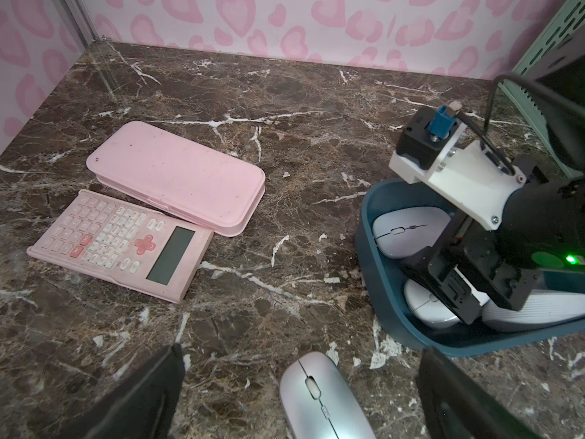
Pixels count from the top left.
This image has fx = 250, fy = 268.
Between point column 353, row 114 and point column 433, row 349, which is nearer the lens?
point column 433, row 349
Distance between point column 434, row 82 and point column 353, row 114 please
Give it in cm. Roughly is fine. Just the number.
22
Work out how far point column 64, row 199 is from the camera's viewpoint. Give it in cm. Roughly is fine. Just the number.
30
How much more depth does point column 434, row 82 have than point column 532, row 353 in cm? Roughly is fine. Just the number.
25
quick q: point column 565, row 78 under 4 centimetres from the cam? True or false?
false
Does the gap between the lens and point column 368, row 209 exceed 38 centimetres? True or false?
false
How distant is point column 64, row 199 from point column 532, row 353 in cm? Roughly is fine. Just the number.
55
